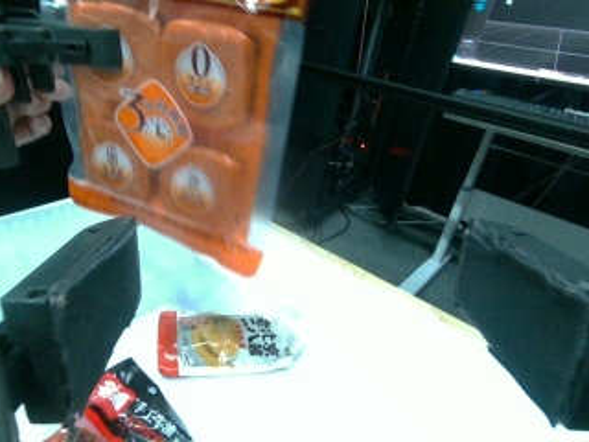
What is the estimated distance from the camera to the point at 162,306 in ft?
1.533

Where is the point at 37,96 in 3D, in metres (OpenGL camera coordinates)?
(-0.191, 0.093, -0.279)

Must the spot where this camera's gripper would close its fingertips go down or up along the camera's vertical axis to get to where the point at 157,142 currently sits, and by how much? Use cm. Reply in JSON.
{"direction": "up", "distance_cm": 6.1}

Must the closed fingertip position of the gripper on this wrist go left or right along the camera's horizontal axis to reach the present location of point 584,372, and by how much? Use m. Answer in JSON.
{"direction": "right", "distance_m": 0.048}

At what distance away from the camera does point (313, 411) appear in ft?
1.265

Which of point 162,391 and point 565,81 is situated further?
point 565,81

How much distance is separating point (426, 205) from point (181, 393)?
1.935 m

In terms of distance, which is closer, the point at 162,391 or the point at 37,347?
the point at 37,347

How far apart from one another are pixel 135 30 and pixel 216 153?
3.57 inches

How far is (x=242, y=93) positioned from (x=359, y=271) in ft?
1.443

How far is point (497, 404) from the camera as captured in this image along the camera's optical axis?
0.438 m

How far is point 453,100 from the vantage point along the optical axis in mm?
1049

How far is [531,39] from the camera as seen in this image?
54.89 inches

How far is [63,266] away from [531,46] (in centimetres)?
167.2

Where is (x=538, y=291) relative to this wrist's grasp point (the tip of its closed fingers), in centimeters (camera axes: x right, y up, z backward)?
(4.5, -0.6, 3.7)

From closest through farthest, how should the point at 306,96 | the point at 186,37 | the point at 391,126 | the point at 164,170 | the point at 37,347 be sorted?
1. the point at 37,347
2. the point at 186,37
3. the point at 164,170
4. the point at 306,96
5. the point at 391,126

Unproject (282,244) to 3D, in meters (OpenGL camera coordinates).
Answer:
(-0.020, -0.037, -0.640)

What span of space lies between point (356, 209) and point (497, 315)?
2.119 metres

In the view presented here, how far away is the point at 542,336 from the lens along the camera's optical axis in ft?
0.247

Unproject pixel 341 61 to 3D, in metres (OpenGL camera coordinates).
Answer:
(0.181, 0.628, -1.597)

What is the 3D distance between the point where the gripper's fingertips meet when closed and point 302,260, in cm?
49.9

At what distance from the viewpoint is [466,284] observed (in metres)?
0.096

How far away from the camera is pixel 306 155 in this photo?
1718mm

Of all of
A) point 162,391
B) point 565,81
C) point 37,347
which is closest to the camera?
point 37,347

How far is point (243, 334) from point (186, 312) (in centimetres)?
7.8

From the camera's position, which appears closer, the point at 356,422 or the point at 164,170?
the point at 164,170

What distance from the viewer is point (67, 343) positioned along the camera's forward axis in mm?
62
